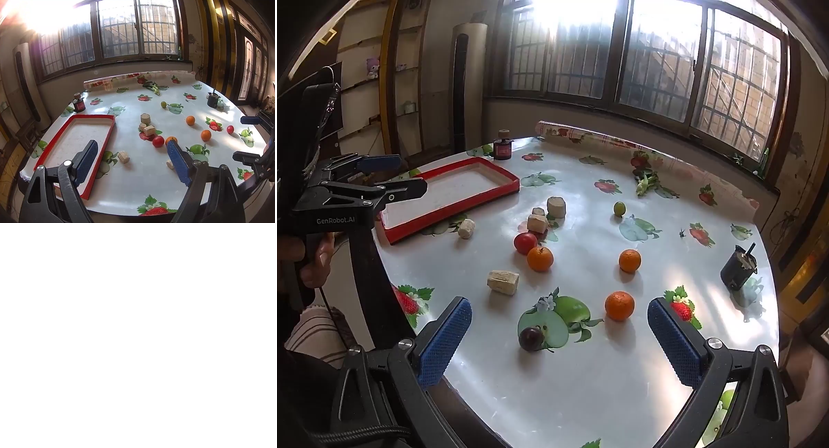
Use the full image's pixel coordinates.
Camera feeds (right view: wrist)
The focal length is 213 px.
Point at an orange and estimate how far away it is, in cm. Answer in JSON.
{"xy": [619, 305], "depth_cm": 23.2}
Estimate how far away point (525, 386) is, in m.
0.17
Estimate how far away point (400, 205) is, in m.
0.37
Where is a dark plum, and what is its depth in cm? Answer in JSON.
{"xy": [531, 338], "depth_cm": 19.6}
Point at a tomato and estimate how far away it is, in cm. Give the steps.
Position in the image: (525, 243)
Endpoints: (516, 250), (534, 234)
Apparent size = √((534 − 516)² + (250 − 234)²) = 24 px
Real size ≈ 3.4 cm
Distance = focal length × real size ÷ apparent size = 213 × 3.4 ÷ 24 = 30.2 cm
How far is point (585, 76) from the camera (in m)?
1.44
